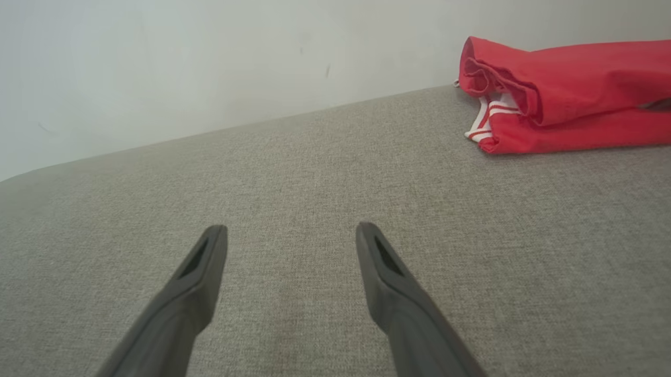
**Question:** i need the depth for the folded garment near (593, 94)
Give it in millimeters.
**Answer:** 194 mm

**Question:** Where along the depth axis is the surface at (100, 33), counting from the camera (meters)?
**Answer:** 0.470 m

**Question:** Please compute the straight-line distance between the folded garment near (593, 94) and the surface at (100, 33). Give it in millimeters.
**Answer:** 612 mm

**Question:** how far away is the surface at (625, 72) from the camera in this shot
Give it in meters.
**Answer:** 0.191 m

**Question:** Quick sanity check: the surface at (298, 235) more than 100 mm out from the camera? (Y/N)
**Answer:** Y

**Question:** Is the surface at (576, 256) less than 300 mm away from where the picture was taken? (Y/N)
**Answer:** Y

